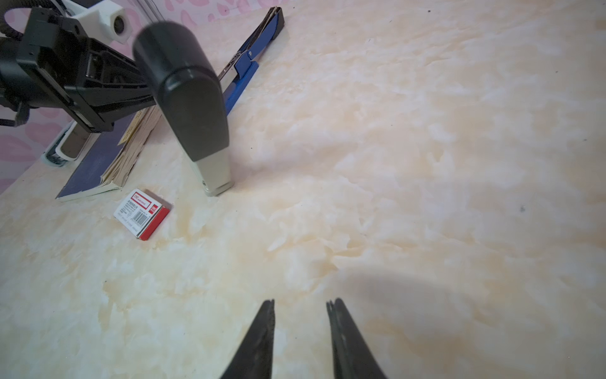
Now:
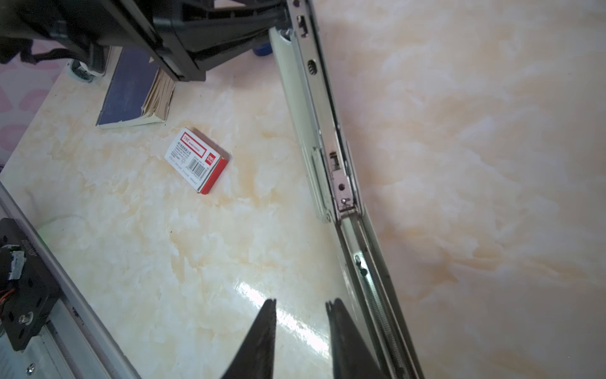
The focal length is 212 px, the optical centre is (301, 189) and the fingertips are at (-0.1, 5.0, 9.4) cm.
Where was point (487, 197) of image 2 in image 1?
[353, 204]
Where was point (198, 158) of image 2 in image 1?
[143, 210]
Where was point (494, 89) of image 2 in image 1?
[353, 138]
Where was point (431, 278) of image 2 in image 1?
[319, 272]
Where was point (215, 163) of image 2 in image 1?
[156, 211]
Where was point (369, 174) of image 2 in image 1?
[276, 202]
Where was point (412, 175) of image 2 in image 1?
[305, 198]
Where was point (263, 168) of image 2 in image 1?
[198, 211]
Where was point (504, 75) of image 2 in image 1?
[358, 129]
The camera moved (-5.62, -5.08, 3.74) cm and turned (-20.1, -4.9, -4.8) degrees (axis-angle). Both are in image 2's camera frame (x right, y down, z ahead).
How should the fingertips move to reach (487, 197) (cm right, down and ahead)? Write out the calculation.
Same point in image 1: (353, 204)
Lens distortion: small
Corrected for the turn = (353, 204) rotated by (20.1, 4.9, 4.8) degrees = (377, 133)
Shift in x = 377 - 487 = -110 px
Pixels from centre = 377 - 301 = 76 px
Depth = (focal length · move right - pixels from centre · move ahead) / shift = (212 · (-5.62) - 76 · 3.74) / (-110) = (-1191.44 - 284.24) / (-110) = -1475.68 / (-110) = 13.4 cm
Right of the camera = (x - centre x) · depth / focal length = (487 - 301) · 13.4 / 212 = 11.8 cm
Down from the camera = (y - centre y) · depth / focal length = (197 - 189) · 13.4 / 212 = 0.5 cm
From the fingertips = (right, down, depth) - fingertips = (11.8, 0.5, 13.4) - (-0.1, 5.0, 9.4) = (11.9, -4.5, 4.0) cm
Is that point where the fingertips would close? no
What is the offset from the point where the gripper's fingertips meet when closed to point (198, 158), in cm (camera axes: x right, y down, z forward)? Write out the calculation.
Same point in image 1: (143, 210)
Lens distortion: small, but non-square pixels can throw off triangulation
Depth by eye ≈ 21.1 cm
Right of the camera ≈ -10.2 cm
Down from the camera ≈ -2.9 cm
From the fingertips = (right, down, depth) - fingertips = (-10.2, -2.9, 21.1) - (-0.1, 5.0, 9.4) = (-10.1, -7.9, 11.7) cm
Is that point where the fingertips would close? no
